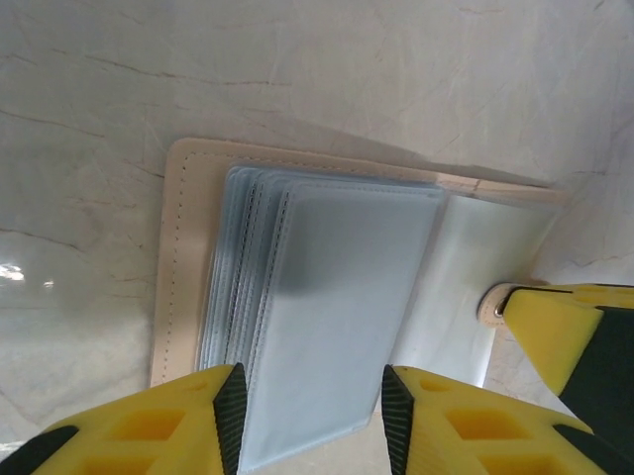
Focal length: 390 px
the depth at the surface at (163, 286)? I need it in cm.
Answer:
Roughly 10.4 cm.
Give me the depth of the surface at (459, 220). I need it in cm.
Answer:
Roughly 14.6 cm.
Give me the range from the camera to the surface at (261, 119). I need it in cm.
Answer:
Roughly 9.7 cm.
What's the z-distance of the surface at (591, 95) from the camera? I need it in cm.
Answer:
Roughly 15.1 cm.
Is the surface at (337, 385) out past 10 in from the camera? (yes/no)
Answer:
No.
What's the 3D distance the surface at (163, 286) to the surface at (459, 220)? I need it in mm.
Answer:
Roughly 106 mm.
